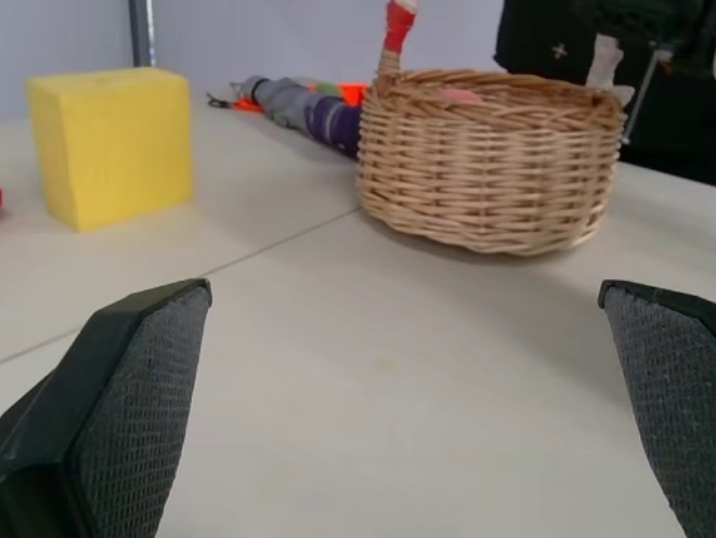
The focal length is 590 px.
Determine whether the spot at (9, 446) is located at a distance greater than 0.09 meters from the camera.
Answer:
No
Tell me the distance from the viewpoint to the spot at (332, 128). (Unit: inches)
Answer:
About 23.0 inches
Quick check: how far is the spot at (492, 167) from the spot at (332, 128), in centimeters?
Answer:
About 25.1 centimeters
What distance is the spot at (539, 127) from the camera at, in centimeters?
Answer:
About 36.1 centimeters
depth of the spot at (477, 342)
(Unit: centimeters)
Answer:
About 32.6 centimeters
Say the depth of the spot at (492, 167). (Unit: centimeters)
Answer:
About 37.1 centimeters
